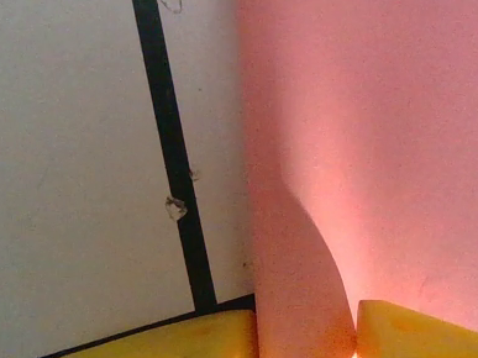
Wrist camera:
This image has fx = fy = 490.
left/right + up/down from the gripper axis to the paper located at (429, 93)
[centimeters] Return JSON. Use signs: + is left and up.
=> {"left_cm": -2.5, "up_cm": 4.0}
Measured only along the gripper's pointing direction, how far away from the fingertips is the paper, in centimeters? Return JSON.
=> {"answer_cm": 1.8}
